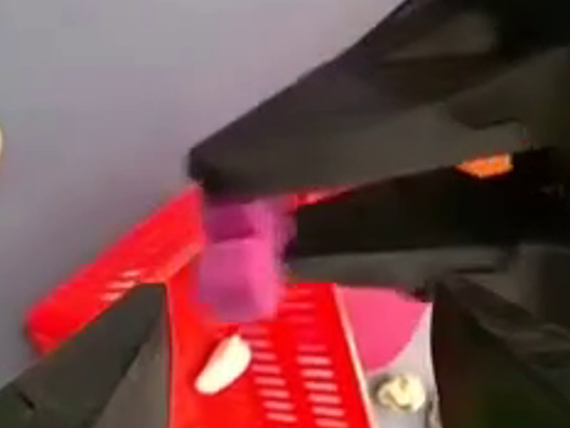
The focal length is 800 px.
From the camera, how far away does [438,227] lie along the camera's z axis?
5.74 inches

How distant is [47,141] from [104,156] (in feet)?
0.088

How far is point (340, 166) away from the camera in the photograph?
126 millimetres

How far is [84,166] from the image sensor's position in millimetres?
283

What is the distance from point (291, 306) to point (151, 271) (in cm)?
10.2

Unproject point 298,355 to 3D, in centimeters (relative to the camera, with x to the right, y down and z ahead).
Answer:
(0.5, 6.1, 34.9)

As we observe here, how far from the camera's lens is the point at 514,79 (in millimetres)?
130

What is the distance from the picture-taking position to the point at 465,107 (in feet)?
0.423

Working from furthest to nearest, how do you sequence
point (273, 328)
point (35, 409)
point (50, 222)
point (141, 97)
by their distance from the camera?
point (273, 328)
point (141, 97)
point (50, 222)
point (35, 409)

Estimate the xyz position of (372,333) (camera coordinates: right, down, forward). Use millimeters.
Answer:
(44, 61, 418)

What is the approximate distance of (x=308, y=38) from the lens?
39.8 centimetres

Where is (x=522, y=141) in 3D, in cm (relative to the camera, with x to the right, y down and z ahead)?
(3.8, -1.2, 13.4)

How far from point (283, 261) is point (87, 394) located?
0.060 metres

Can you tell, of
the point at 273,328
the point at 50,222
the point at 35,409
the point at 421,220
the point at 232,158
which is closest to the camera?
the point at 35,409

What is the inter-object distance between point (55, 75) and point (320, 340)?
15.4 cm

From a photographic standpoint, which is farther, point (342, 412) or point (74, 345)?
point (342, 412)

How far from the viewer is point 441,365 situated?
0.103 meters

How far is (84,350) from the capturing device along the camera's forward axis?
8.1cm

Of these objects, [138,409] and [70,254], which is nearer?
[138,409]

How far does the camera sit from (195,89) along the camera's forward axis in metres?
0.331

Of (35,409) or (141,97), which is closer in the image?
(35,409)

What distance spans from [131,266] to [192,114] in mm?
90

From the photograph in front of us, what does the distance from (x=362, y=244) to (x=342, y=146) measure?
19 mm
